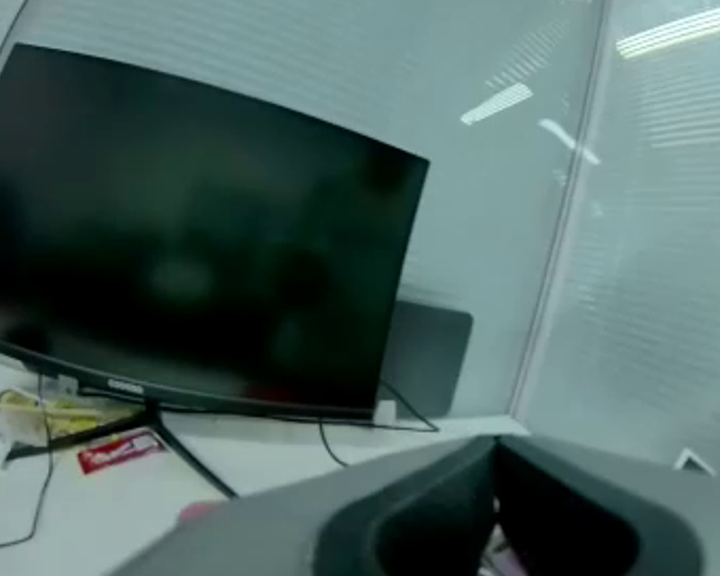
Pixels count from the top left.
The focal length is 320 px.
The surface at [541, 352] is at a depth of 73.1 cm.
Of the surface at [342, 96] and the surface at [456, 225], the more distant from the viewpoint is the surface at [456, 225].
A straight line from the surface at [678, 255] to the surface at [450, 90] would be 60.0 cm long.
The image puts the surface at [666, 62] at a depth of 44.4 cm.
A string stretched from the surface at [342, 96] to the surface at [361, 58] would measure 8.9 cm.
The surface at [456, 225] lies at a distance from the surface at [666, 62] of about 71.1 cm.
